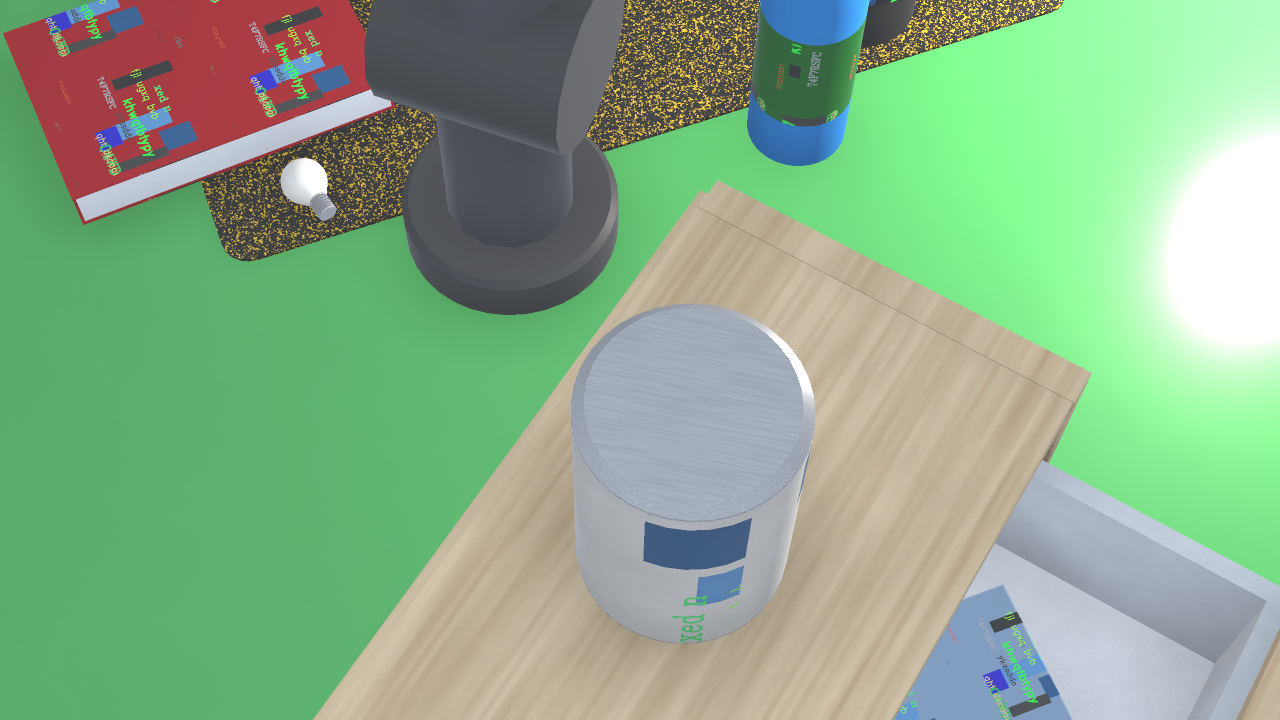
**Question:** distance the can at 688,469 and the bulb at 308,186
**Answer:** 59.0 cm

**Question:** How much greater is the camera distance to point 1033,126 than to the can at 688,469?
**Answer:** 59.6 cm

**Question:** What's the range from the camera to point 1110,87?
**Answer:** 115.7 cm

**Question:** Point 1033,126 from point 786,258, distance?
**Answer:** 48.0 cm

**Question:** which is nearer, point 574,570 or the bulb at 308,186
**Answer:** point 574,570

**Question:** What's the distance to point 333,47 from the camera position?
**Answer:** 112.7 cm

**Question:** What's the z-distance of point 469,8 from the camera?
**Answer:** 88.6 cm

**Question:** Point 23,643: less than 40 cm from camera?
**Answer:** no

